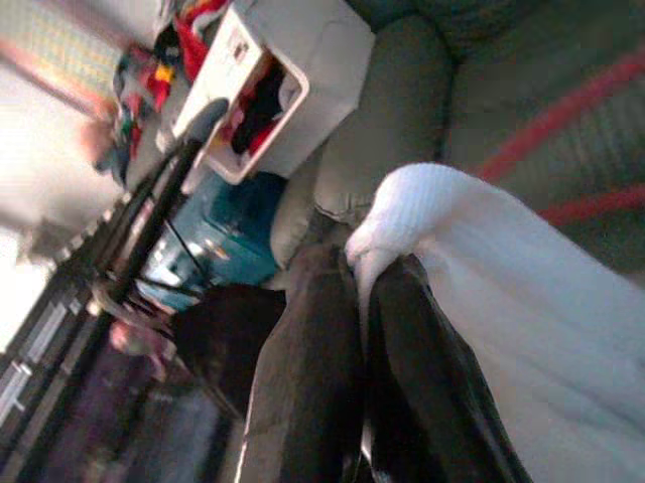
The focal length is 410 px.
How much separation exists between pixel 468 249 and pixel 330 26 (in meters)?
0.868

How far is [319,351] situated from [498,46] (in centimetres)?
98.6

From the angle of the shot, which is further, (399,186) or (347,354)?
(399,186)

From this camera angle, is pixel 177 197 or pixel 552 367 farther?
pixel 177 197

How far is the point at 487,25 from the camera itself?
86.2cm

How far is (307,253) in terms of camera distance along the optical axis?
0.080 metres

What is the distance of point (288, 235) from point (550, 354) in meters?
0.775

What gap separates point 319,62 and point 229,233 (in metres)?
0.414

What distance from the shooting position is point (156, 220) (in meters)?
0.408

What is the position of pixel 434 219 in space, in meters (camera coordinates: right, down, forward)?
(0.022, -0.004, 0.086)

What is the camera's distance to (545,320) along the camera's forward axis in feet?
0.362

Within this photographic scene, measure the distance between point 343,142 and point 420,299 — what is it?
0.788 metres

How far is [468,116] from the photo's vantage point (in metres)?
0.817

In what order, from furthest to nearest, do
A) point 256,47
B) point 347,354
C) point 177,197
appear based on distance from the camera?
point 256,47
point 177,197
point 347,354

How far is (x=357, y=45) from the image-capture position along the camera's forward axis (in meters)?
0.894

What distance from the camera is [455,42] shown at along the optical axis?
922 millimetres

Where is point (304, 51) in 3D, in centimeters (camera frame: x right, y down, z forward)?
(-4.5, -35.5, 77.3)

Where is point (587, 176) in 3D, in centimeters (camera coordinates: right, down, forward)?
(33.4, -8.3, 53.4)

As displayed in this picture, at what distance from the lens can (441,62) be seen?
894 mm

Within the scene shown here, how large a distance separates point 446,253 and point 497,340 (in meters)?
0.027

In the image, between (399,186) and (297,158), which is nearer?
(399,186)

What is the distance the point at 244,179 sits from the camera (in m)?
0.955

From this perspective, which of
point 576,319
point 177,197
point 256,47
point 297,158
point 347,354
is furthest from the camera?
point 297,158
